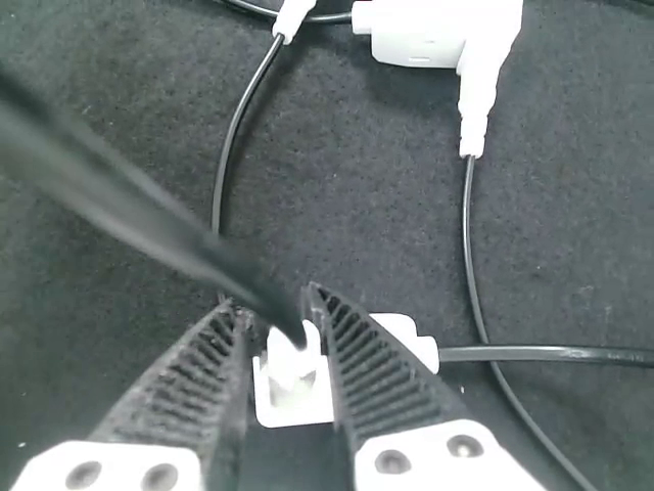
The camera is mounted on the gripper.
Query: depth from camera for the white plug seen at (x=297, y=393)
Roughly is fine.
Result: 12 cm
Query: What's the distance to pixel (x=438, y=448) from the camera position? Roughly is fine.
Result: 8 cm
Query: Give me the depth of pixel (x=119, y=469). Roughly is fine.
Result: 7 cm
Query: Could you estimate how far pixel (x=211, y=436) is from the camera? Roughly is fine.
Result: 8 cm
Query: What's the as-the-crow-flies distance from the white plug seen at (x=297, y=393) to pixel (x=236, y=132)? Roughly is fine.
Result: 9 cm
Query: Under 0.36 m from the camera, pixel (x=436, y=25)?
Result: Yes
